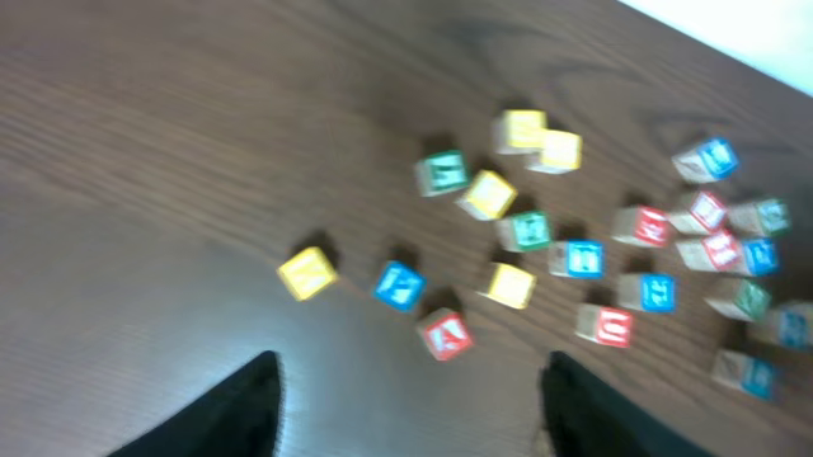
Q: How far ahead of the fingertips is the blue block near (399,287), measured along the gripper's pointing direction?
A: 200 mm
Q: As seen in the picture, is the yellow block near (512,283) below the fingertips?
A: no
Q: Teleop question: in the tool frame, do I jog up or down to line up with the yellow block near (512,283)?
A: down
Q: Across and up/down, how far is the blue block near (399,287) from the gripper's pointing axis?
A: 8 mm to the left and 111 mm down
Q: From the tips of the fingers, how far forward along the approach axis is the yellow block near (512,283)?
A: 215 mm
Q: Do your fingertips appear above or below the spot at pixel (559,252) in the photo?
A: below
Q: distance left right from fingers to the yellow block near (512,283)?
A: 85 mm to the right
